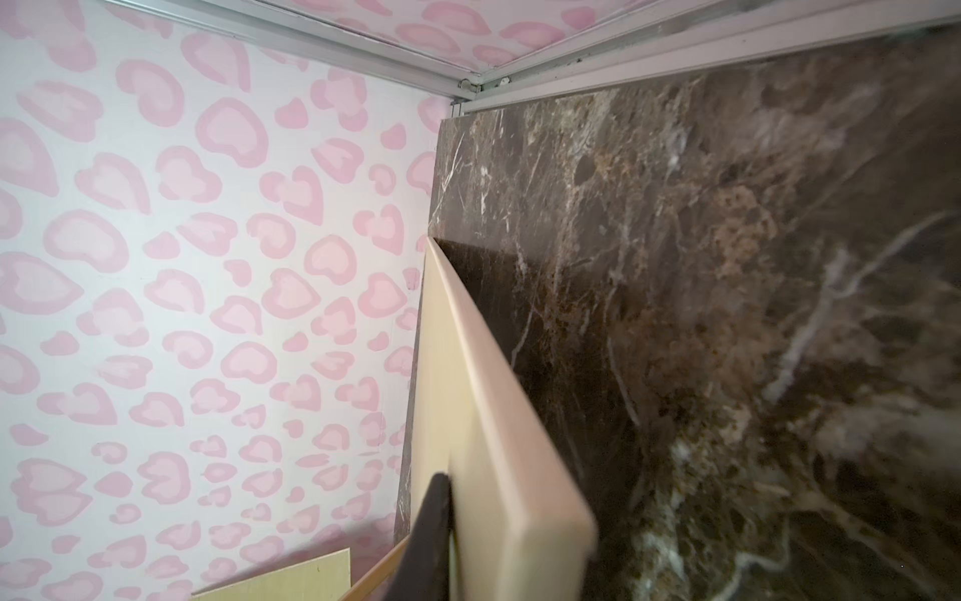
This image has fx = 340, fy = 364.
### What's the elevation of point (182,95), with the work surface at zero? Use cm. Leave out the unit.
28.6

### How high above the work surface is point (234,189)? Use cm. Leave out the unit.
24.1

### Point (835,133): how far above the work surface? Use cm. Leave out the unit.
0.0

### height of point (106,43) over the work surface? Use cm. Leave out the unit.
34.3

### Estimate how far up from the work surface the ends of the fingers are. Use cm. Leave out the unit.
9.2

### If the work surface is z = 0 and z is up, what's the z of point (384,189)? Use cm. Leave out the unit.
5.8

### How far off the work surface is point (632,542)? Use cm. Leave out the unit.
0.0

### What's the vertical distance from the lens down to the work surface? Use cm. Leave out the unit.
13.3

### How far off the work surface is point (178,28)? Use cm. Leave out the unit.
28.3

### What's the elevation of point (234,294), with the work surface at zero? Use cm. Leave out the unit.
24.7

